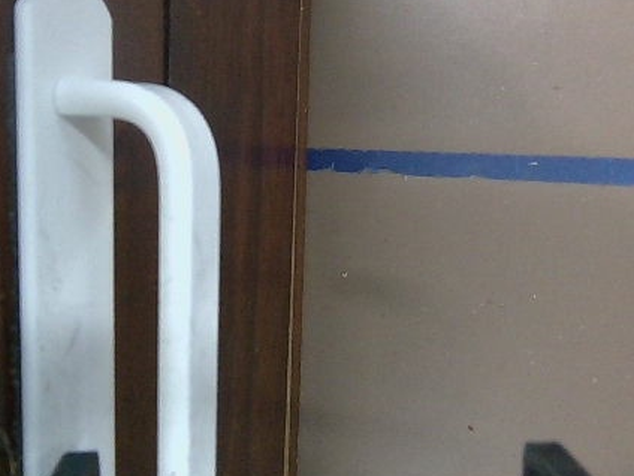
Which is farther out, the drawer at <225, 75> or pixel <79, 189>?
drawer at <225, 75>
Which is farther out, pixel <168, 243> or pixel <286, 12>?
pixel <286, 12>
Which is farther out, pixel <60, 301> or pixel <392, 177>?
pixel <392, 177>
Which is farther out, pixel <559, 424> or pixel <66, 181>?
pixel <559, 424>
